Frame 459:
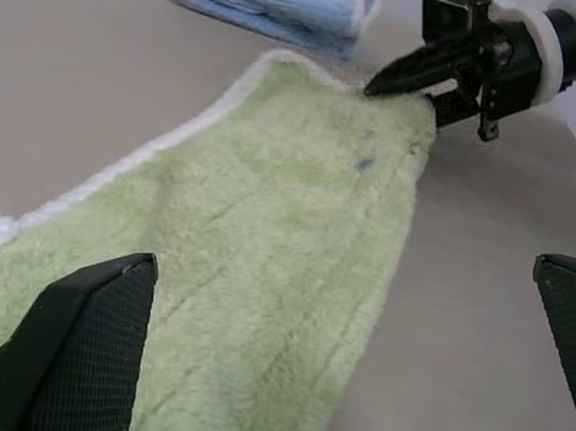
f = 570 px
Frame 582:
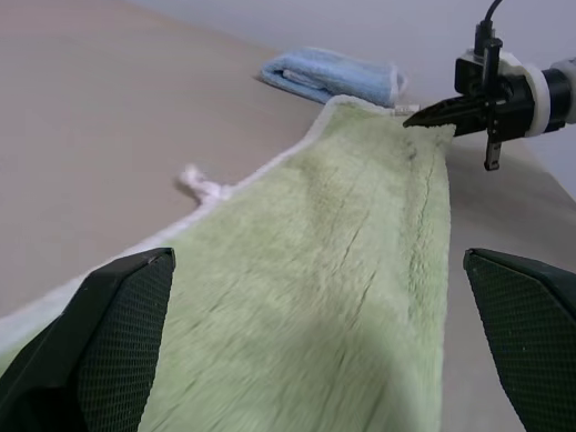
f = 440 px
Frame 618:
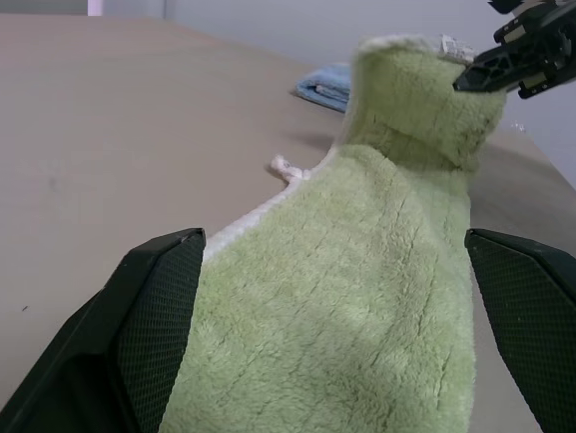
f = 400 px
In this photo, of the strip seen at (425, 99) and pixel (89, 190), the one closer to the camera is pixel (89, 190).
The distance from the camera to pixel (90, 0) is 86 centimeters.
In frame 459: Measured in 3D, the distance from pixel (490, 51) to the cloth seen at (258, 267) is 21 centimeters.
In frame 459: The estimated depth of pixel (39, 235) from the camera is 18 centimeters.
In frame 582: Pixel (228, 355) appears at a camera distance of 13 centimeters.
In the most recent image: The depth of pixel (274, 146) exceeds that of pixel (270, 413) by 21 centimeters.
